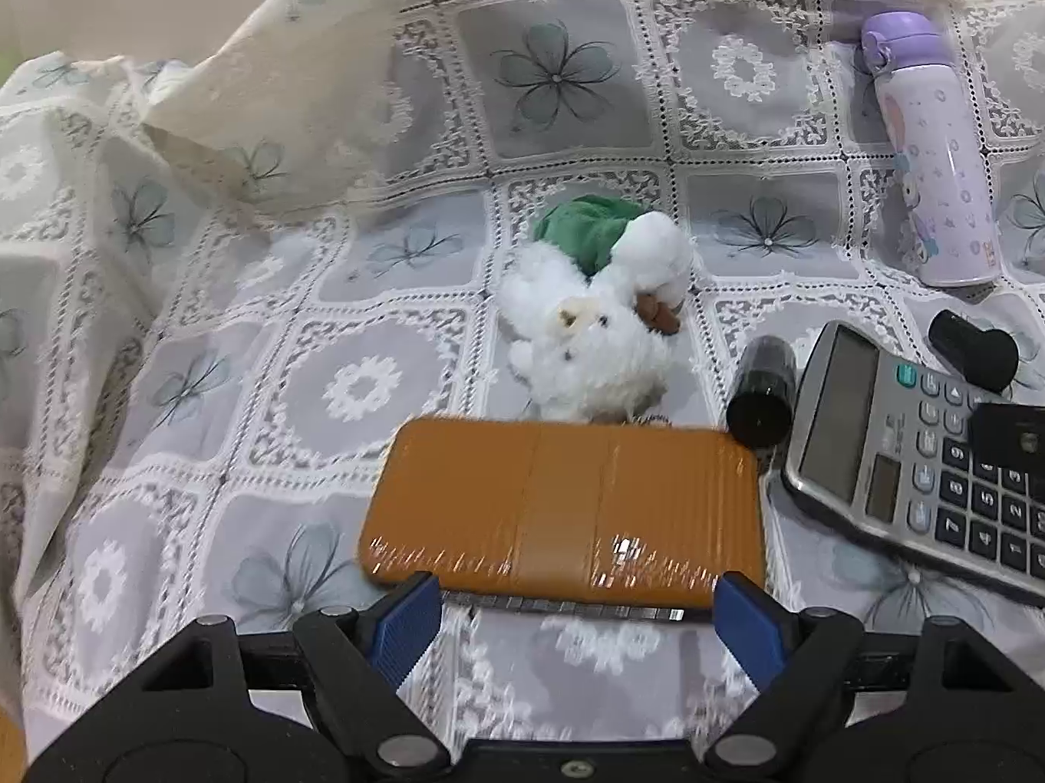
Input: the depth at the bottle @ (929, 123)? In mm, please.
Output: 261
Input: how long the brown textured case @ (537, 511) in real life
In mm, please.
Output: 147
